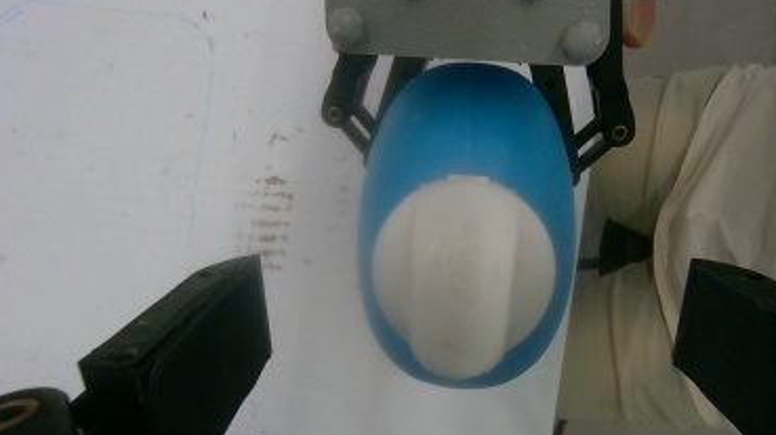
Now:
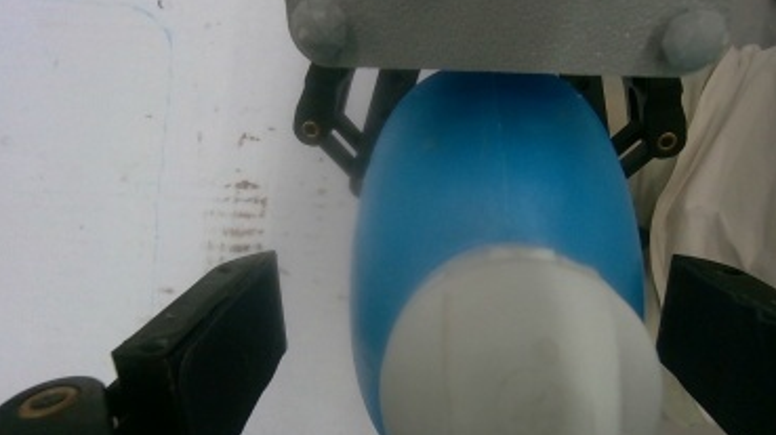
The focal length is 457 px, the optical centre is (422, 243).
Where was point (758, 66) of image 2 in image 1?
[759, 83]
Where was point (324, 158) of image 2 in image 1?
[346, 154]
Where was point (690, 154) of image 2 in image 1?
[692, 166]
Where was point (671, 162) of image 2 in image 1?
[674, 172]
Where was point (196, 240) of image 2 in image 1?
[227, 230]
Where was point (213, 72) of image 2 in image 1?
[249, 77]
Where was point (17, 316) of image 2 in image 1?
[64, 294]
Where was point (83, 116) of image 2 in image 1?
[131, 115]
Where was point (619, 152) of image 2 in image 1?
moved
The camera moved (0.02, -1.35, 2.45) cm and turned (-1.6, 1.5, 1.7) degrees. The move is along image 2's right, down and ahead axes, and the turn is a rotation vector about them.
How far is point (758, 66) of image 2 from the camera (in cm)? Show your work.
In image 1: (759, 83)
Lens distortion: small
Corrected for the turn = (759, 83) rotated by (1.6, -1.5, -1.7) degrees = (739, 62)
Parallax in x = 739 - 758 = -19 px
Pixels from centre = 739 - 422 = 317 px
Depth = (focal length * move right - pixels from centre * move ahead) / parallax = (457 * 0.02 - 317 * 2.45) / (-19) = (9.14 - 776.65) / (-19) = -767.51 / (-19) = 40.4 cm
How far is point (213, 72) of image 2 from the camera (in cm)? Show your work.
In image 1: (249, 77)
Lens distortion: small
Corrected for the turn = (249, 77) rotated by (1.6, -1.5, -1.7) degrees = (228, 66)
Parallax in x = 228 - 213 = 15 px
Pixels from centre = 228 - 422 = -194 px
Depth = (focal length * move right - pixels from centre * move ahead) / parallax = (457 * 0.02 - (-194) * 2.45) / 15 = (9.14 - (-475.3)) / 15 = 484.44 / 15 = 32.3 cm
